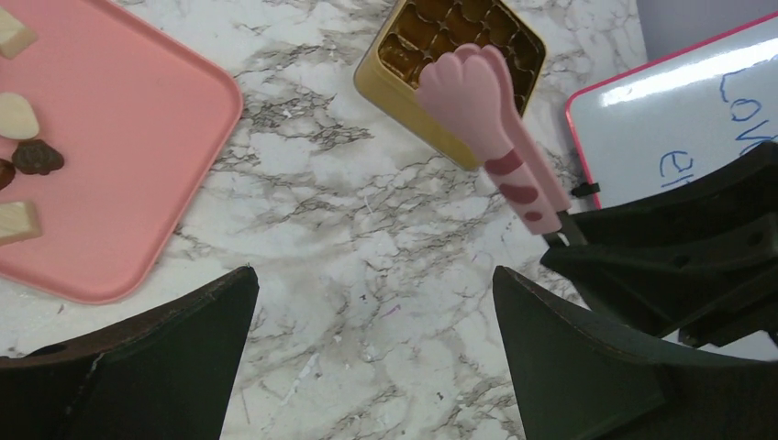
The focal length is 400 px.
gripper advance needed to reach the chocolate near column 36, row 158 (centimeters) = 14
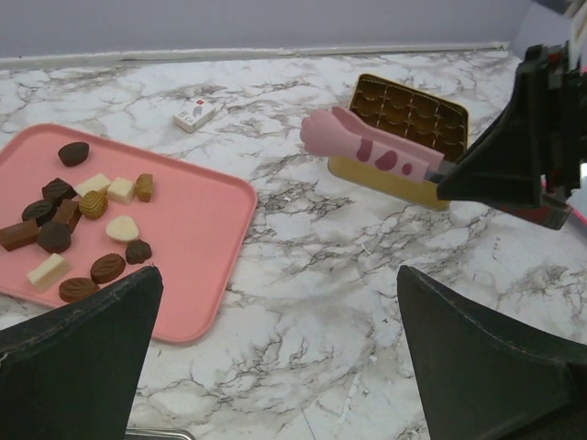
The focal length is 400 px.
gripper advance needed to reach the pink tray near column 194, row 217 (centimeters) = 23
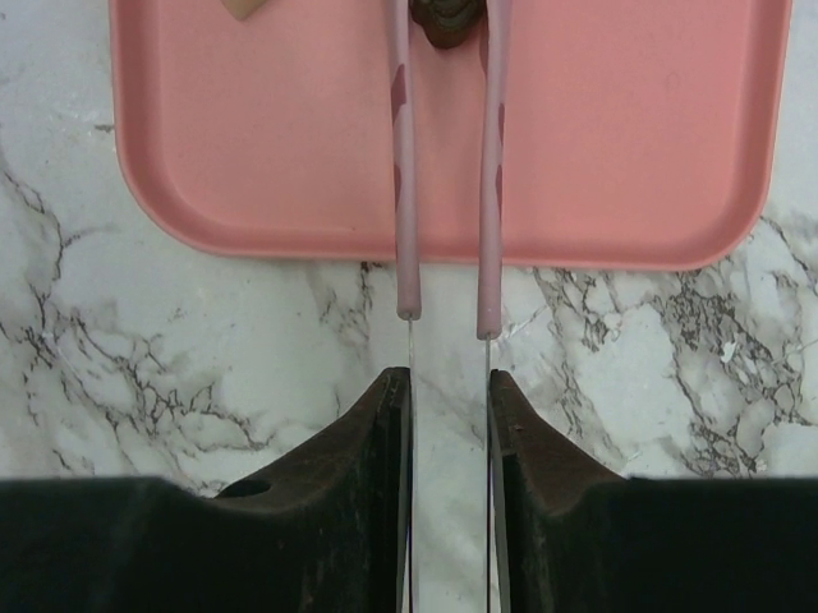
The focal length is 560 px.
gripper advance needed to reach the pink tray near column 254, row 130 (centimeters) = 8
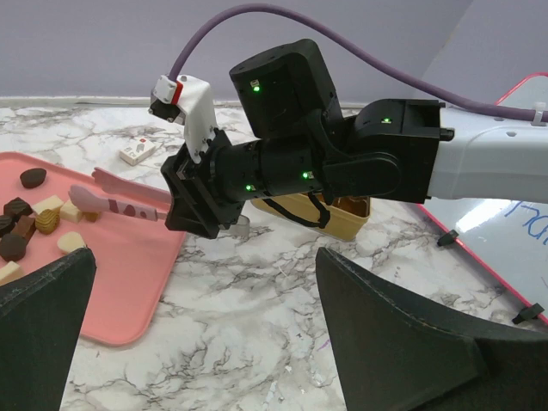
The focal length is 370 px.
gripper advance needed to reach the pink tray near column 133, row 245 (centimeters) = 20
